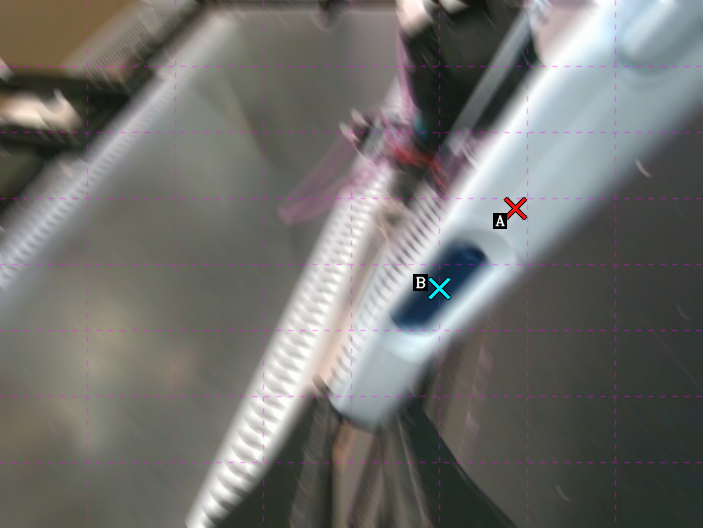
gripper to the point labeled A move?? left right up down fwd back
19 mm to the right / 54 mm up / 19 mm back
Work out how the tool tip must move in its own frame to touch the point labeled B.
12 mm to the right / 40 mm up / 14 mm back
